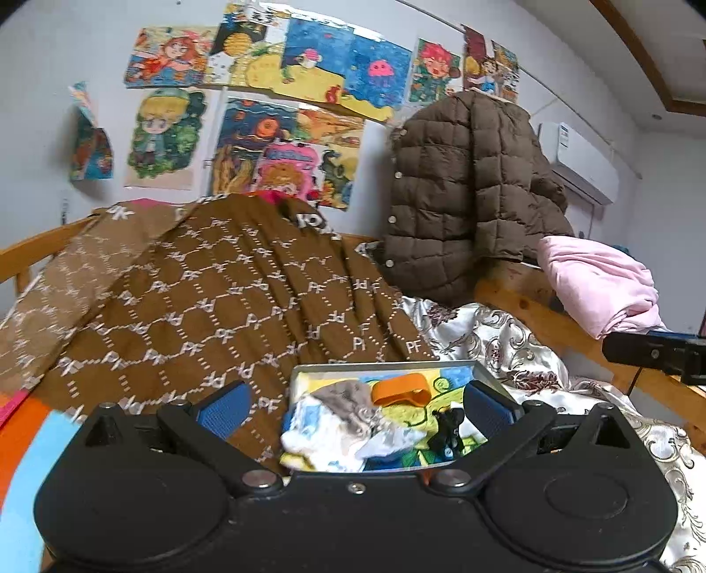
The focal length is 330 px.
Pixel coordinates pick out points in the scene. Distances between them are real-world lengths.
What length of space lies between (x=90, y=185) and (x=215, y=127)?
510 mm

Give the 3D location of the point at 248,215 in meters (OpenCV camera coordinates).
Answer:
(-0.280, -0.228, 0.790)

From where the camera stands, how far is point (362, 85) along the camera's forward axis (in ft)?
3.47

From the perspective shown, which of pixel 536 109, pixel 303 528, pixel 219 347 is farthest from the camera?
pixel 536 109

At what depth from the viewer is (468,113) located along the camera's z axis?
31.85 inches

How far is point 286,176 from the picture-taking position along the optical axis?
43.09 inches

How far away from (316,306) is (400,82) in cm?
102.9

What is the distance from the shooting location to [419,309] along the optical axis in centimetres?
88.3

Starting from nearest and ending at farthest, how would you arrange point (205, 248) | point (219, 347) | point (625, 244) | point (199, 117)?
point (219, 347)
point (205, 248)
point (199, 117)
point (625, 244)

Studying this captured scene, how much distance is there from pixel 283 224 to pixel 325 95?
0.61 metres

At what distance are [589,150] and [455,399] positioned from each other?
1776 millimetres

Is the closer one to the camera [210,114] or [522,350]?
[522,350]

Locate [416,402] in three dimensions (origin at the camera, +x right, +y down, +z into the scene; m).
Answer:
(0.098, 0.165, 0.532)

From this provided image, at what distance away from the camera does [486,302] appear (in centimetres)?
83.9

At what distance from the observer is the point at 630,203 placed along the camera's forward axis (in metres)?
2.00

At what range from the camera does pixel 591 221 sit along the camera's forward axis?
1828mm

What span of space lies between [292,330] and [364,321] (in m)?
0.15

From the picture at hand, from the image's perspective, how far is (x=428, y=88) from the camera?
1.15m

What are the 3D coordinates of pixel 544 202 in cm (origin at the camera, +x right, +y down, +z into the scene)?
(58.4, -31.9, 88.2)

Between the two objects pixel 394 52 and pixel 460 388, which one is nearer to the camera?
pixel 460 388

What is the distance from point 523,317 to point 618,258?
0.30 metres

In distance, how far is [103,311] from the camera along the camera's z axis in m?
0.40

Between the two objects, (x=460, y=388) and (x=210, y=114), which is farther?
(x=210, y=114)
